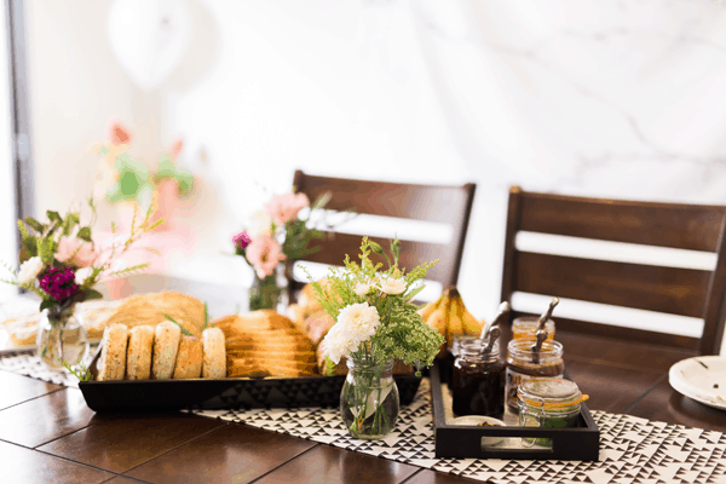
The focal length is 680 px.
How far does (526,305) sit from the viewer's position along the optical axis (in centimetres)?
285

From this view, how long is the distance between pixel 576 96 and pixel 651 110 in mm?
274

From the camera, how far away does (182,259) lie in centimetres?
358

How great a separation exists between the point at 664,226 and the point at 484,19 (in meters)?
1.39

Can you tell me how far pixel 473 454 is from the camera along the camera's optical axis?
93 centimetres

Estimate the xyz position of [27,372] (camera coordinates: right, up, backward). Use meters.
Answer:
(-0.61, -0.23, -1.22)

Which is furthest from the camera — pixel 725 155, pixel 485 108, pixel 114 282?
pixel 485 108

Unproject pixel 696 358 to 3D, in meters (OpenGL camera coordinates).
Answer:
(0.62, -0.22, -1.26)

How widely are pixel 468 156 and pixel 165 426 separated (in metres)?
2.02

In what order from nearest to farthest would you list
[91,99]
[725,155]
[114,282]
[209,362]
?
[209,362]
[114,282]
[725,155]
[91,99]

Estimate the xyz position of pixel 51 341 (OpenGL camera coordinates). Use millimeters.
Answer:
(-556, -178, -1212)

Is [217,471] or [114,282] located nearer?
[217,471]

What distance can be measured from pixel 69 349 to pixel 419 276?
0.66 m

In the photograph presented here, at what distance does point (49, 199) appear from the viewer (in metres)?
3.23

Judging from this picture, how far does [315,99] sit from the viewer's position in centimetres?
314

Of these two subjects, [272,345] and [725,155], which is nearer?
[272,345]

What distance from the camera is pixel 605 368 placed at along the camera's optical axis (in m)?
1.29

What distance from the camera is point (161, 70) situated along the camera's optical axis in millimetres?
3266

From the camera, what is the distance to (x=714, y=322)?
149 centimetres

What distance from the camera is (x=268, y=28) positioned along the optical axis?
3205mm

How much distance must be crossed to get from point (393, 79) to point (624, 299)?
165 cm

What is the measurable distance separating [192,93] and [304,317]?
243cm
